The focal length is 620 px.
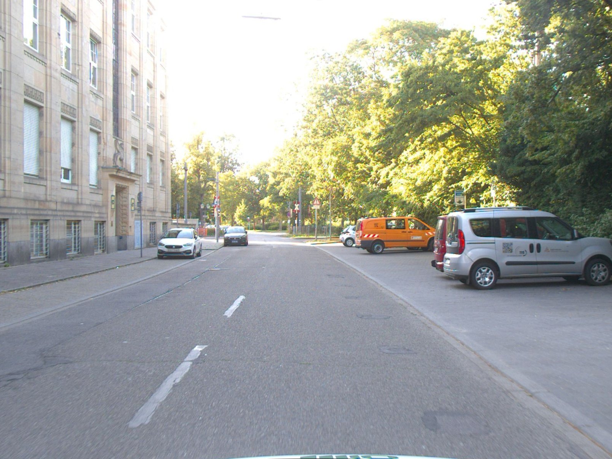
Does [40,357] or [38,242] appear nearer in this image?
[40,357]

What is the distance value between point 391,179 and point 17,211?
24025 millimetres

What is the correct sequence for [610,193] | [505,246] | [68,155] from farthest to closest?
[68,155], [610,193], [505,246]

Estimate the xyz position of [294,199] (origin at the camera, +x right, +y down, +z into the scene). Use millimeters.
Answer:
(-1353, -3514, 74674)

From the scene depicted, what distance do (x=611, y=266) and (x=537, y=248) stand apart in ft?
6.03

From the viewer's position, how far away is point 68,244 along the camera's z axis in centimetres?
2598

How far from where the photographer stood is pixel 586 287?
13944 millimetres

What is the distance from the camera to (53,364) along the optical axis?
718 centimetres

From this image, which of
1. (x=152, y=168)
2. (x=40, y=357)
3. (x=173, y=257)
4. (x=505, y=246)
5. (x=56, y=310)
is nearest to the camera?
(x=40, y=357)

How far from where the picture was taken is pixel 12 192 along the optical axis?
69.6 ft

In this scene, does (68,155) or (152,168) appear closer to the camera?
(68,155)

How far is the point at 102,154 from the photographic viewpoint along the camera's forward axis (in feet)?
101

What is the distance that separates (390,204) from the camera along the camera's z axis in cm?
4289

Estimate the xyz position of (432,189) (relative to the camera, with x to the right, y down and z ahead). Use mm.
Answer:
(7500, -2297, 36593)

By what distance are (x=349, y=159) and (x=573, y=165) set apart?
98.1 feet

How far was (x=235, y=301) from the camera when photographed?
1266 centimetres

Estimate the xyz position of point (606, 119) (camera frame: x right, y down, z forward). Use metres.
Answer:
(8.86, -3.07, 18.02)

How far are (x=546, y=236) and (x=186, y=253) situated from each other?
19017 millimetres

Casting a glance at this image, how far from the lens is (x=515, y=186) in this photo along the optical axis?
25150 millimetres

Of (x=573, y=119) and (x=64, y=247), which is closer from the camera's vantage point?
(x=573, y=119)

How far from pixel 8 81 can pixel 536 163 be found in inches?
744

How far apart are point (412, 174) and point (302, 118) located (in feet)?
74.6

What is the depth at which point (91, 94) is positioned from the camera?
29121 millimetres
